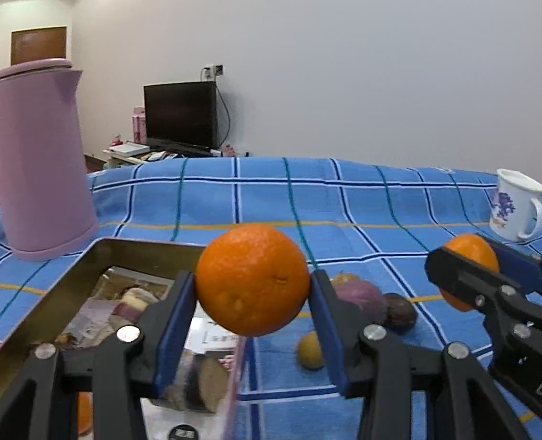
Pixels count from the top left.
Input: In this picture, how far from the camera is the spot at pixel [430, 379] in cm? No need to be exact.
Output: 7
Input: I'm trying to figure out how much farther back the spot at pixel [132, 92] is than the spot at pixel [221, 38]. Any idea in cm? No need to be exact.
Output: 70
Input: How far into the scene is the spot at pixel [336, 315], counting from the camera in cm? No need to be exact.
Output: 9
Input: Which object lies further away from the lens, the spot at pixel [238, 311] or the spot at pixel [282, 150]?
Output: spot at pixel [282, 150]
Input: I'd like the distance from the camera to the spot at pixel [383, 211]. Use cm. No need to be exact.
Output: 42
